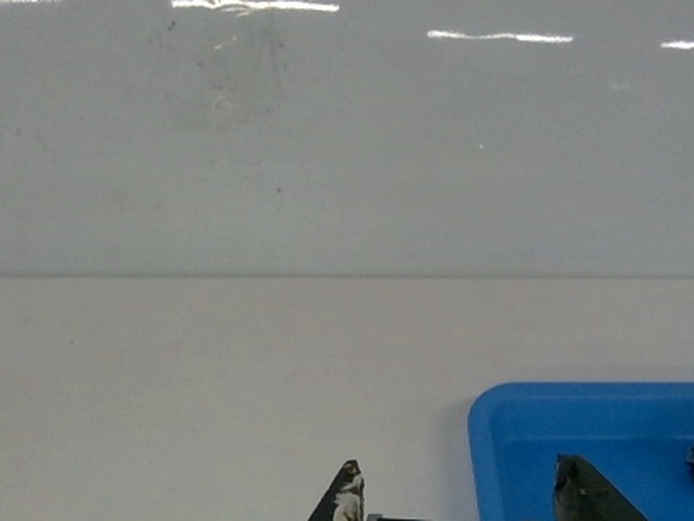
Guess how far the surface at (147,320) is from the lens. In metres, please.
0.531
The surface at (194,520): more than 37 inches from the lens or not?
No.
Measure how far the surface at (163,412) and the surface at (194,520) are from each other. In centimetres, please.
8.9
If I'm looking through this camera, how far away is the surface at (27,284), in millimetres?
569
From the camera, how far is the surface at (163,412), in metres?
0.455
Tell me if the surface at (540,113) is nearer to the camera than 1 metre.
Yes.
